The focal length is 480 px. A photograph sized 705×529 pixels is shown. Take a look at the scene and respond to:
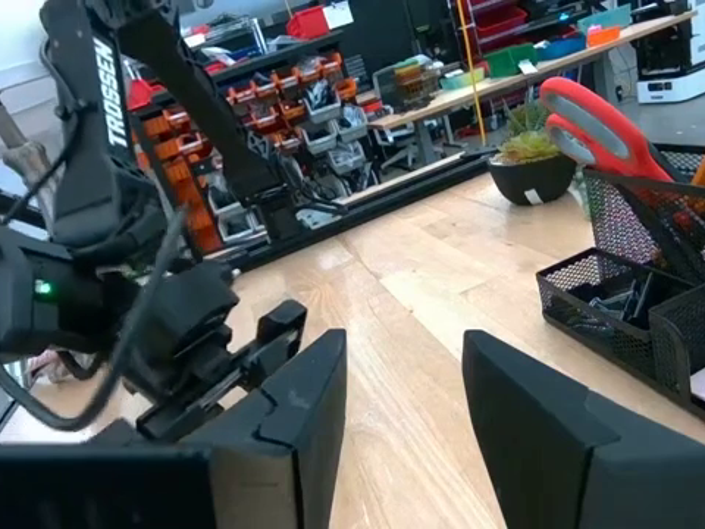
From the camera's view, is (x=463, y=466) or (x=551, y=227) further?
(x=551, y=227)

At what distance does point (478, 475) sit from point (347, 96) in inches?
86.50

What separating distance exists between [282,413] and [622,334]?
0.303 meters

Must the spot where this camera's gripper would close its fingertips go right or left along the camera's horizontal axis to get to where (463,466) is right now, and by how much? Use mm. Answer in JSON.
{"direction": "right", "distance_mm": 52}

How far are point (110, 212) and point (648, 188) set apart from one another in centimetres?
35.2

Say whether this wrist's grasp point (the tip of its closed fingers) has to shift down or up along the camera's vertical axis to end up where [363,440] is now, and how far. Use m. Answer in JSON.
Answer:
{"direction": "down", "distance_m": 0.096}

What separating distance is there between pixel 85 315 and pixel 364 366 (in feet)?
0.682

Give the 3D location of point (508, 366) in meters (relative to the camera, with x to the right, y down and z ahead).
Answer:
(0.028, 0.018, 0.084)

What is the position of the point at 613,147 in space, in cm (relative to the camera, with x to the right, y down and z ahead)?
(16.9, -7.6, 30.6)

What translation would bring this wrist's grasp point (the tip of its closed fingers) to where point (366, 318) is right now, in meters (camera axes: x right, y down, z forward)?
(0.002, 0.033, 0.361)

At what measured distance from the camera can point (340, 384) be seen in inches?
3.56

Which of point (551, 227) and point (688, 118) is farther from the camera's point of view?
point (688, 118)

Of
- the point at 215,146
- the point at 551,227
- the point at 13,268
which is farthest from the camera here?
the point at 215,146

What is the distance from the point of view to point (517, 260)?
0.478 metres

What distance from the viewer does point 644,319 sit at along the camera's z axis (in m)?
0.304

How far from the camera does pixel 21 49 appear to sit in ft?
1.369

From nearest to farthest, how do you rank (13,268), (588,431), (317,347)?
(588,431)
(317,347)
(13,268)

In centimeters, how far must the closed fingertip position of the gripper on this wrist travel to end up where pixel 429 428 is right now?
21.8

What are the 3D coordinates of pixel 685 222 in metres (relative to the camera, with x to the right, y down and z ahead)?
(0.207, -0.026, 0.291)

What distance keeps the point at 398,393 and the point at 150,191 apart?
22.8 centimetres

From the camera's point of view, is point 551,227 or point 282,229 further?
point 282,229

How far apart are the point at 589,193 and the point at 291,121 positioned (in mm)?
1982

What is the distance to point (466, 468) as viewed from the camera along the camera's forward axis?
27.2 centimetres

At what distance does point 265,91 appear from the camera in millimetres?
2083

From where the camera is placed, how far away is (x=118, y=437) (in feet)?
0.873

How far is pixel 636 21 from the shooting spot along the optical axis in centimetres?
331.0

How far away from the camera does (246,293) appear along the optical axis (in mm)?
632
